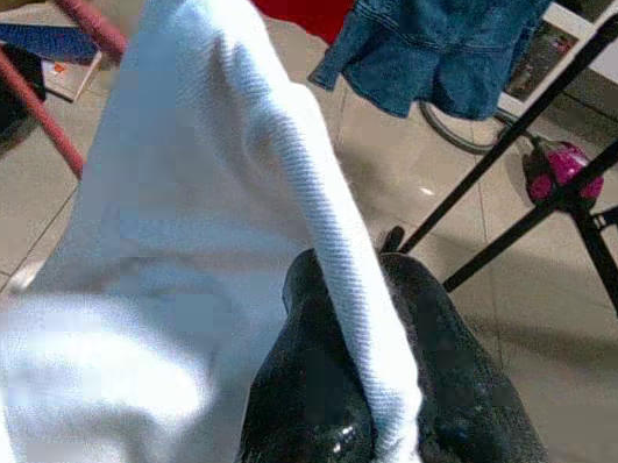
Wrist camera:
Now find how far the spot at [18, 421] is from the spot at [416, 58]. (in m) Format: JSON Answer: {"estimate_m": 0.741}
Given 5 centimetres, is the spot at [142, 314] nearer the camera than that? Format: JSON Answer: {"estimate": false}
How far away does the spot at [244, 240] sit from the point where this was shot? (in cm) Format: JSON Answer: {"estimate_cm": 10.1}
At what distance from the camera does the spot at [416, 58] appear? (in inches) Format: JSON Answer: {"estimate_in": 28.9}
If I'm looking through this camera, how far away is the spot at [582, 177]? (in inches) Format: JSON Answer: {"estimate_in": 31.2}
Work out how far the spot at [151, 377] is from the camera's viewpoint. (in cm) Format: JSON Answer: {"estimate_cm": 9.6}
